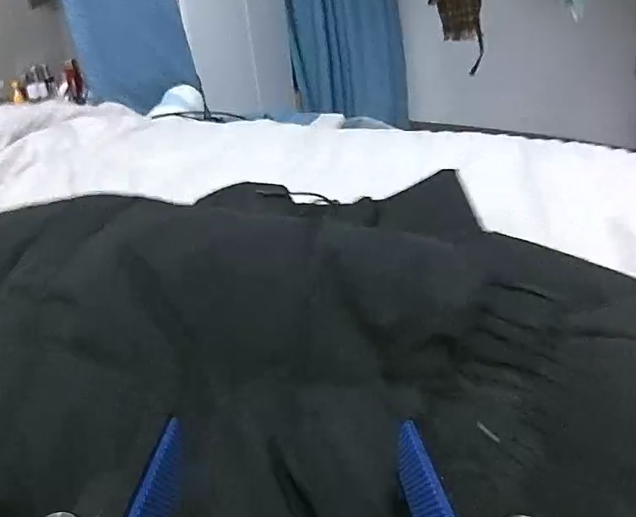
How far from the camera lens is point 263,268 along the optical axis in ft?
0.621

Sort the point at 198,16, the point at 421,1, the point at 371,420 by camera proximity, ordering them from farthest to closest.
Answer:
the point at 421,1, the point at 198,16, the point at 371,420

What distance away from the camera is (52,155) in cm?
73.5

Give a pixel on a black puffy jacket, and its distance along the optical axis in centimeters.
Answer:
(291, 321), 17.7 centimeters

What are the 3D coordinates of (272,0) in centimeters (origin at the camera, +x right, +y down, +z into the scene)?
(-15.5, -95.2, 174.2)

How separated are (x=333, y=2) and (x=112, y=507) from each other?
6.679ft

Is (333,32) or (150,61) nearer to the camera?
(150,61)

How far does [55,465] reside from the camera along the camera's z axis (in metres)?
0.145

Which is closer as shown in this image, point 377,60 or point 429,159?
point 429,159

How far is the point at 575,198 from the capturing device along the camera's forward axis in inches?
19.09

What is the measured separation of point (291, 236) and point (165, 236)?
0.167 ft

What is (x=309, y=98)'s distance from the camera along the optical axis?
2.060 meters

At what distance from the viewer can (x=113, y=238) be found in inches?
7.98

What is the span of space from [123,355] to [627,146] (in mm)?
2313

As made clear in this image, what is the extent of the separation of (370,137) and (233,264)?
20.20 inches

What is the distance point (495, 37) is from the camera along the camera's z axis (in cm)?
187.0

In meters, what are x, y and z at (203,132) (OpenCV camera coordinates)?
(-0.168, -0.190, 0.748)

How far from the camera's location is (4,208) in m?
0.600
